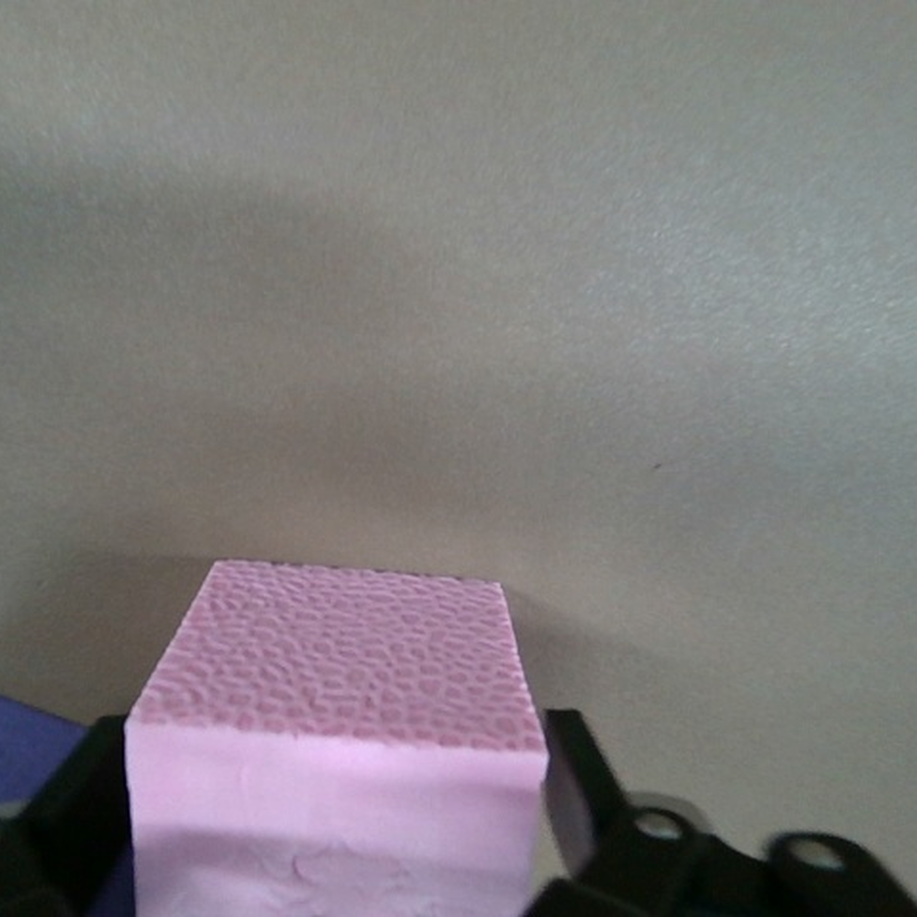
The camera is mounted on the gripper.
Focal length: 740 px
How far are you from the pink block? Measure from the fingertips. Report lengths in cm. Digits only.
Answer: 6.0
